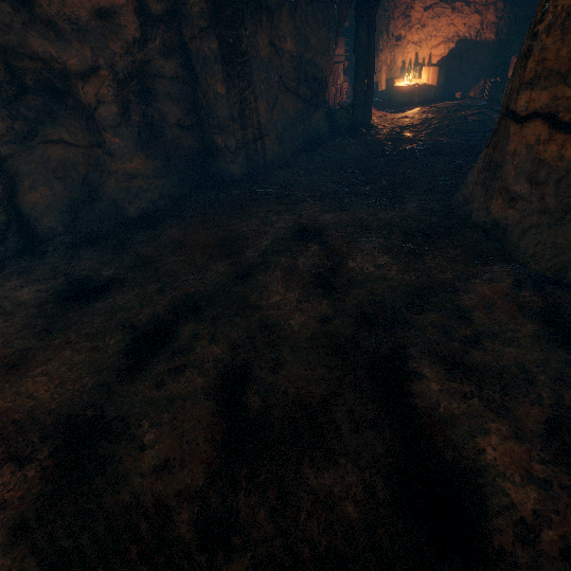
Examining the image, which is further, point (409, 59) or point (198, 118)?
point (409, 59)

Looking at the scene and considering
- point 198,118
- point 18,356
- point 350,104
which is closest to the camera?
point 18,356

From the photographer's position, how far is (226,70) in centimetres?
671

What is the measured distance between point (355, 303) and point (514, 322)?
1.65m

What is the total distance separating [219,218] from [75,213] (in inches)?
131

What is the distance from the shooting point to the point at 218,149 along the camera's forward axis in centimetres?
775

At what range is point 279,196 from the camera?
6.69m

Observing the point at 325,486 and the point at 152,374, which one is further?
the point at 152,374

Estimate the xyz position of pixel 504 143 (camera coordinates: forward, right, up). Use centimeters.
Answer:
(455, 286, 187)

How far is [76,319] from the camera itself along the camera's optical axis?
4.37 m

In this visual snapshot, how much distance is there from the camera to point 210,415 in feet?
10.2

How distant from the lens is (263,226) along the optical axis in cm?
587

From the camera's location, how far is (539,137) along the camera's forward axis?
407cm

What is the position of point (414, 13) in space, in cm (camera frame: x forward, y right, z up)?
(1177, 450, 958)

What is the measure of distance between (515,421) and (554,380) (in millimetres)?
671

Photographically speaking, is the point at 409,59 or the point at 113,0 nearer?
the point at 113,0

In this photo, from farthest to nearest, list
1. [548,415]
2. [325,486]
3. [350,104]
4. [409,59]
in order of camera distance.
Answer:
[409,59]
[350,104]
[548,415]
[325,486]

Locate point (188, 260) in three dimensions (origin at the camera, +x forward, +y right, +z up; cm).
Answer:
(531, -157, 41)

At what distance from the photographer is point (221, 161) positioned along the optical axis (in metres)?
7.91

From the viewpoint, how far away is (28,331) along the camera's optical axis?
4.38 meters

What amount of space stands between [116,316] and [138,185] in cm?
369

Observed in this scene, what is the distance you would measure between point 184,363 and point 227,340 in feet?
1.70

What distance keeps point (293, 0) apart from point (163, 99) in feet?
11.8
